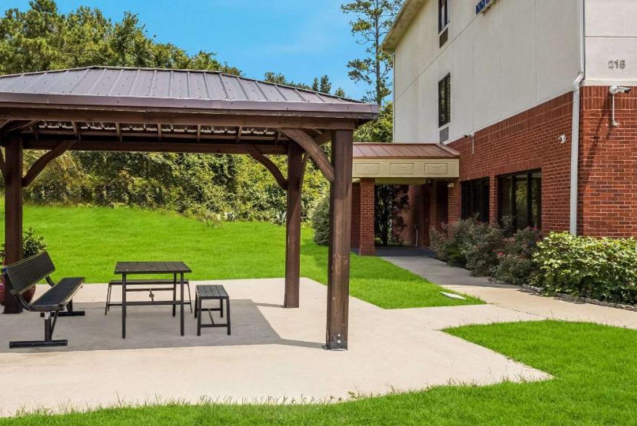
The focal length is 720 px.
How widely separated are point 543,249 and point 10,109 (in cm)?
963

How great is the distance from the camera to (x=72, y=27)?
3757cm

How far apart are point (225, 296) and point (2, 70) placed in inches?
1245

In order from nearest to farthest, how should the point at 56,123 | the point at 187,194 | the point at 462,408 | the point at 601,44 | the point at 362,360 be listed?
the point at 462,408 → the point at 362,360 → the point at 56,123 → the point at 601,44 → the point at 187,194

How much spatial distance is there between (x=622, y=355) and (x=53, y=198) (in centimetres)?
3178

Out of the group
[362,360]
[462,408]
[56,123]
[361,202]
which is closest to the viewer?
[462,408]

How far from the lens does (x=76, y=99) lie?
7369mm

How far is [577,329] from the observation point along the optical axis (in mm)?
9661

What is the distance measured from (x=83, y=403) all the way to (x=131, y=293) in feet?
23.6

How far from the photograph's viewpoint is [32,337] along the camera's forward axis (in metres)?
8.91

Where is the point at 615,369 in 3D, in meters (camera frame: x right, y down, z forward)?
(2.97, 1.55, 7.53)

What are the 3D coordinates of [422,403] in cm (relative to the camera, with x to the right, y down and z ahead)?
(87, 158, 627)

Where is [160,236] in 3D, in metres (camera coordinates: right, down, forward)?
(-5.57, 0.80, 25.43)

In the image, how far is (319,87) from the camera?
5195 centimetres

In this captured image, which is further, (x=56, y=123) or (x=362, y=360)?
(x=56, y=123)

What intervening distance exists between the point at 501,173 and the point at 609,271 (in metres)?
5.49

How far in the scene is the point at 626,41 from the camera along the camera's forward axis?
12.8m

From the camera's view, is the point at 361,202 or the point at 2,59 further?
the point at 2,59

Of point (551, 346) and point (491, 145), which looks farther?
point (491, 145)

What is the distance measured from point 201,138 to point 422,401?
6.59 meters

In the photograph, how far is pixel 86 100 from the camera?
24.2 ft

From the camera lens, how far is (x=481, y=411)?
19.8 ft

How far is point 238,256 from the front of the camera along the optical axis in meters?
20.1
